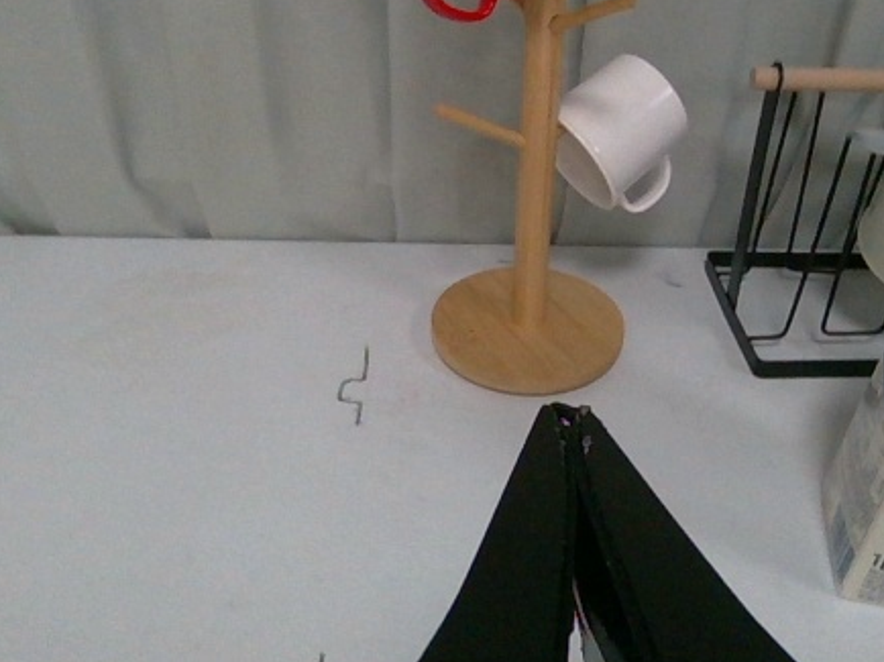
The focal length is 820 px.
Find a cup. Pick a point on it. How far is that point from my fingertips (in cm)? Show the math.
Where the fingertips would meet: at (548, 411), depth: about 10.2 cm
Cup: at (624, 121), depth: about 46.6 cm
Forward = object depth - fingertip depth = 46.6 - 10.2 = 36.4 cm
Right of the fingertips: about 7.5 cm
Down from the fingertips: about -9.0 cm
Total distance = sqrt(forward^2 + right^2 + down^2) = sqrt(36.4^2 + 7.5^2 + (-9.0)^2) = 38.2 cm
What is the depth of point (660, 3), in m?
0.504
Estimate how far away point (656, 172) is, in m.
0.514
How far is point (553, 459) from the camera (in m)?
0.086
